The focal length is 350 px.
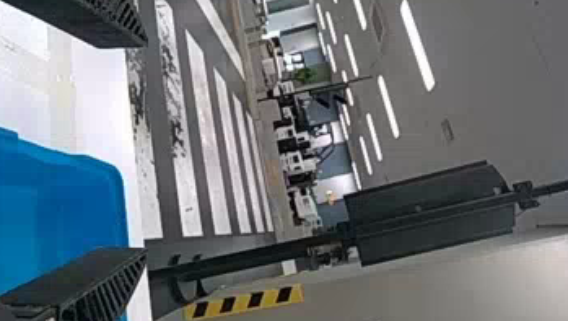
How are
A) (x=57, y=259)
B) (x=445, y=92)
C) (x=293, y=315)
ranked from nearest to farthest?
(x=57, y=259), (x=293, y=315), (x=445, y=92)

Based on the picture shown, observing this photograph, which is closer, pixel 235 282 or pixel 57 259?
pixel 57 259

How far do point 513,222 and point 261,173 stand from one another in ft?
17.14

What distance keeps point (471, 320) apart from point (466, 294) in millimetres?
143

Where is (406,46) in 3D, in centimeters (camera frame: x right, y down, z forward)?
(179.3, -168.2, 515.2)

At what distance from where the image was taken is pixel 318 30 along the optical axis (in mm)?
7721

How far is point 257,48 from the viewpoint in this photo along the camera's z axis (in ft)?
25.28

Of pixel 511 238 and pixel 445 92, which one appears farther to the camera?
pixel 445 92

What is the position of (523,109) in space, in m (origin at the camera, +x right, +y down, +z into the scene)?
(1.866, -0.396, 2.759)

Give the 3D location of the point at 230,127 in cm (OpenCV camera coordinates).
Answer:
(-74.1, -45.3, 484.6)

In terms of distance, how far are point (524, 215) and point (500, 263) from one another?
1.20 metres

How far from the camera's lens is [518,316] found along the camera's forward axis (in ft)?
6.86

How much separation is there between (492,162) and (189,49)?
329.1 cm

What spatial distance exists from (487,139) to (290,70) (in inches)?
200.67

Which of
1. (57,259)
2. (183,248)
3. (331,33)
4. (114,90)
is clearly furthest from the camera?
(331,33)

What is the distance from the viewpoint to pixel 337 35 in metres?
7.37

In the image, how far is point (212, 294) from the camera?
8.449 feet

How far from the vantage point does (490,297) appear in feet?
6.99

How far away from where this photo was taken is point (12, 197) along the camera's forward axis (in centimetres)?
37.4

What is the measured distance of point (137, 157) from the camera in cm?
219.0

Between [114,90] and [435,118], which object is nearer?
[114,90]

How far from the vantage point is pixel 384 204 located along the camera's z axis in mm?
1656

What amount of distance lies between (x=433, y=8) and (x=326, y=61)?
3.90 metres
